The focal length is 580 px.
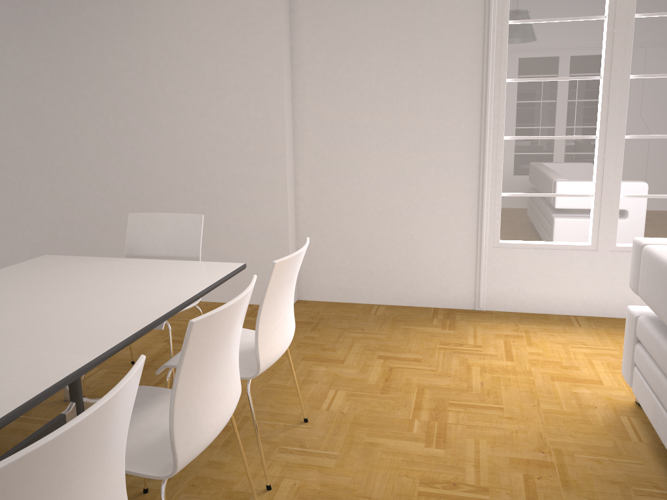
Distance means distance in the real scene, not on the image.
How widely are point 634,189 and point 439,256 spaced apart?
1439mm

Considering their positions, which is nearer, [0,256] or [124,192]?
[124,192]

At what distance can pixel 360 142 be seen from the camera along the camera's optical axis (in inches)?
173

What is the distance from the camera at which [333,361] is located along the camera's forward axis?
3.53 metres

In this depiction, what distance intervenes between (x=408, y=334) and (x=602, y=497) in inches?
71.7

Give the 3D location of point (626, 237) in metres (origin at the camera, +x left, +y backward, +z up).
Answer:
(-2.09, -4.13, 0.00)

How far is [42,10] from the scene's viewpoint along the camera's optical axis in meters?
4.58

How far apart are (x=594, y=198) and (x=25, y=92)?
4.52 m

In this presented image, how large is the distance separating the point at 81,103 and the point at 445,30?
114 inches

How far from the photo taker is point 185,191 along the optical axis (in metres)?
4.60

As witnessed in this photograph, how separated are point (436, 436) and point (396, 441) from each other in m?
0.19

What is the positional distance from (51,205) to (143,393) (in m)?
3.40

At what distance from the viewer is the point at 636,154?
13.2ft

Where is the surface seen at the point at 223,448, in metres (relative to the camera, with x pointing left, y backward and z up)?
(0.50, -2.59, -0.95)

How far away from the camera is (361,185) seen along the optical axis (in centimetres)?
445

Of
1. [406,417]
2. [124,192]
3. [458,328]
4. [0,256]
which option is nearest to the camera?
[406,417]

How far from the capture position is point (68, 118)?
471cm

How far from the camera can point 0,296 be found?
2.47m

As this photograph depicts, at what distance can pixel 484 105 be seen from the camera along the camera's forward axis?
411 centimetres

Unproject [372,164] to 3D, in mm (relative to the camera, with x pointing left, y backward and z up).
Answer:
(-295, -4396, 560)

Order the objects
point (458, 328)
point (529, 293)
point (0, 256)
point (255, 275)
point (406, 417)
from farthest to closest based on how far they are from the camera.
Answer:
point (0, 256) → point (529, 293) → point (458, 328) → point (406, 417) → point (255, 275)

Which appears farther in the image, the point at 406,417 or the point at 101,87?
the point at 101,87
